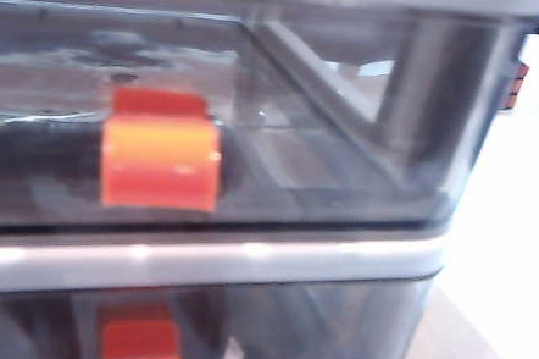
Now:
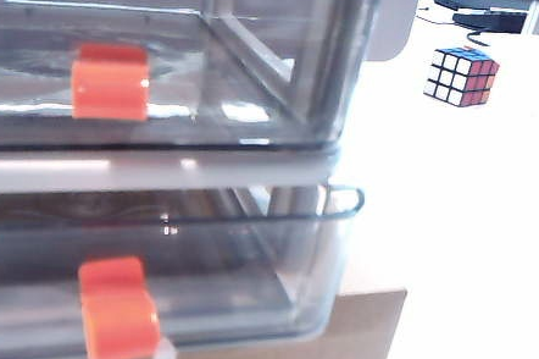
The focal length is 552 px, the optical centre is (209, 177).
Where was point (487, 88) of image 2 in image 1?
[514, 92]
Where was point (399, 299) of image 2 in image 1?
out of view
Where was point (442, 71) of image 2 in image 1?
hidden
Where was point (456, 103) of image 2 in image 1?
hidden
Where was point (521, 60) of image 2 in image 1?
out of view
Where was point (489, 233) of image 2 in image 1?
[537, 261]
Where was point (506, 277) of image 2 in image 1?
out of view
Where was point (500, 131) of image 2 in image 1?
[530, 139]
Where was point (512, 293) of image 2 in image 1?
out of view
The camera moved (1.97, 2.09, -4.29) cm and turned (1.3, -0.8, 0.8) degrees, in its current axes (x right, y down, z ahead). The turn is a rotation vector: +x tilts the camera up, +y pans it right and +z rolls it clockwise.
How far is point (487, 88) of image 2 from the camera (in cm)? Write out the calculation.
Match in image 1: (514, 92)
Lens distortion: small
Corrected for the turn = (514, 92) rotated by (-1.3, 0.8, -0.8) degrees = (522, 100)
Disparity in x = 522 - 487 = 35 px
Pixels from centre = 522 - 209 = 313 px
Depth = (focal length * move right - pixels from centre * move ahead) / disparity = (552 * 1.97 - 313 * (-4.29)) / 35 = (1087.44 - (-1342.77)) / 35 = 2430.21 / 35 = 69.4 cm
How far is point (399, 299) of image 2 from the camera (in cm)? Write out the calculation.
Match in image 1: out of view, so can't triangulate
Estimated depth ≈ 20.2 cm
